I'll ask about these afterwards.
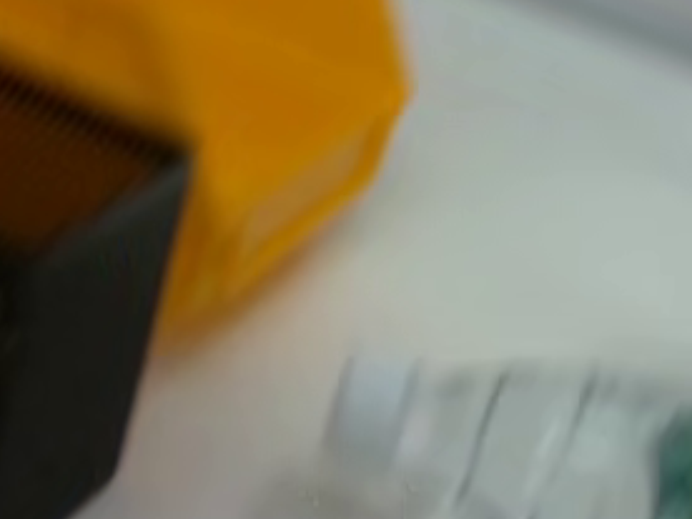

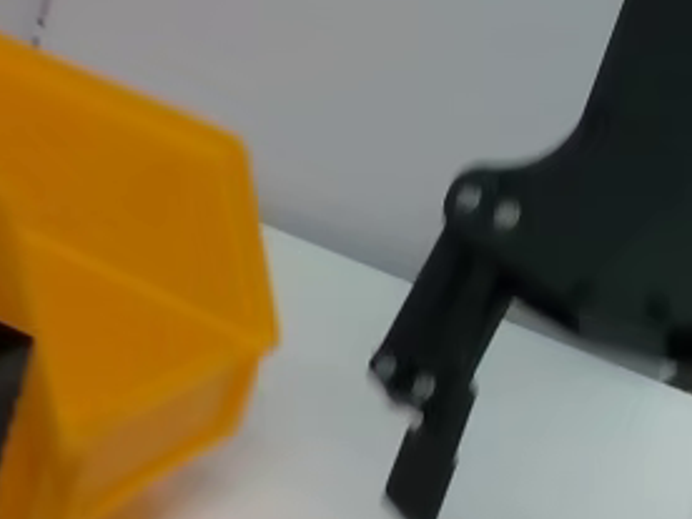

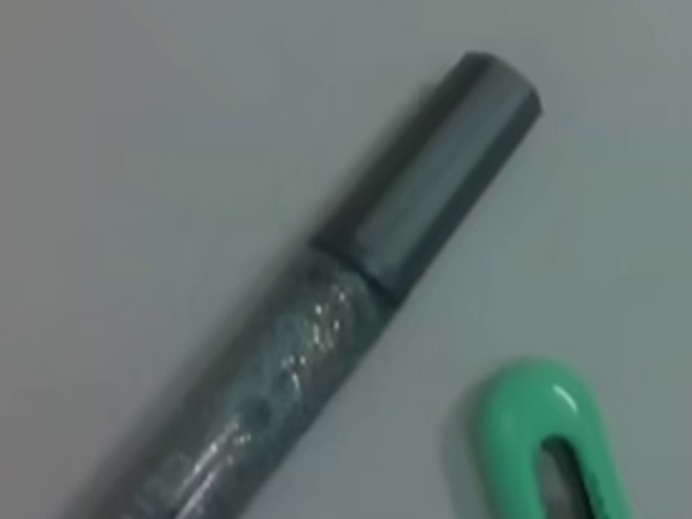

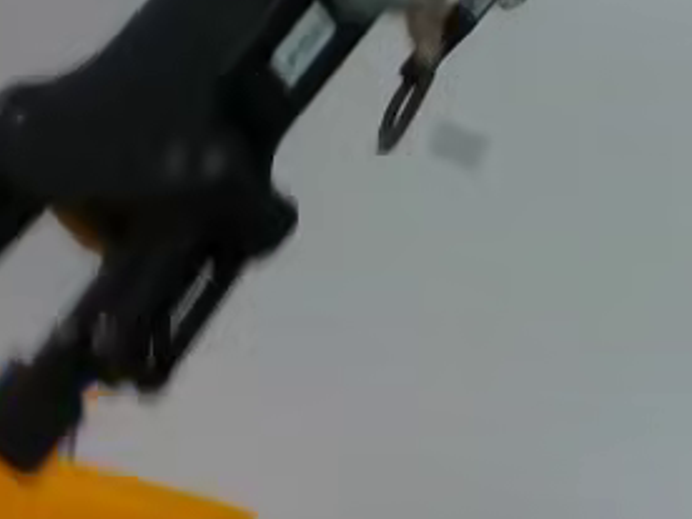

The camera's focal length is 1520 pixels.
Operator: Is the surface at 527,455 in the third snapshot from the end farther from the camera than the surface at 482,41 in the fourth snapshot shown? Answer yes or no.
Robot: No
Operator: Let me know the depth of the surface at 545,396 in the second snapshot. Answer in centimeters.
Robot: 74.0 cm
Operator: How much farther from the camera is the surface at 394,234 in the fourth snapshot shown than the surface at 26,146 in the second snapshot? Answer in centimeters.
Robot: 33.3 cm
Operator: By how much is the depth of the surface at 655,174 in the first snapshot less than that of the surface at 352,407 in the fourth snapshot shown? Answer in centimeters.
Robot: 19.4 cm
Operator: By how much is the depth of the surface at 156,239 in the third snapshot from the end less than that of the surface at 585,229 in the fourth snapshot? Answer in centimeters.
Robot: 32.0 cm
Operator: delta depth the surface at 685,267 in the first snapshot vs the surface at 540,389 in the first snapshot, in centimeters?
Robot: 19.8 cm
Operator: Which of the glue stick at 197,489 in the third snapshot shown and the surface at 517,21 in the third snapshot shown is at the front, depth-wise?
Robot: The glue stick at 197,489 in the third snapshot shown
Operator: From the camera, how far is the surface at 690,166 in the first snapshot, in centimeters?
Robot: 70.9 cm
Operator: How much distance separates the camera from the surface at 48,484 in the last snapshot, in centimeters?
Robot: 55.6 cm
